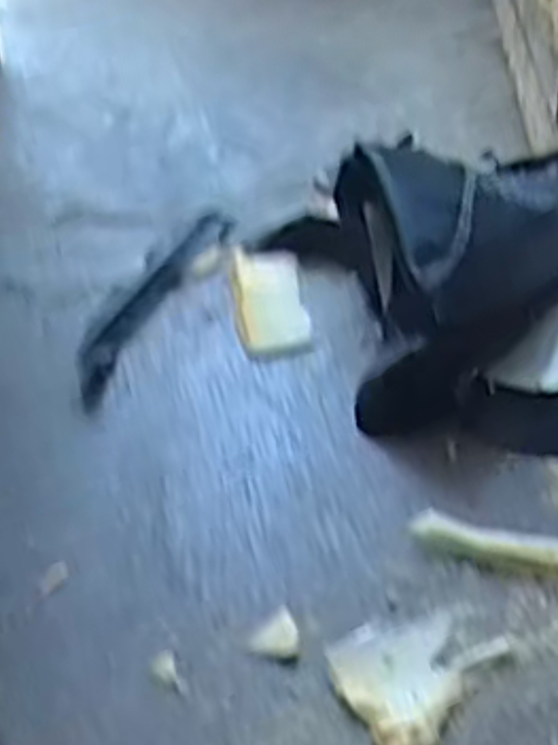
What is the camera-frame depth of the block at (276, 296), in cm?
103.5
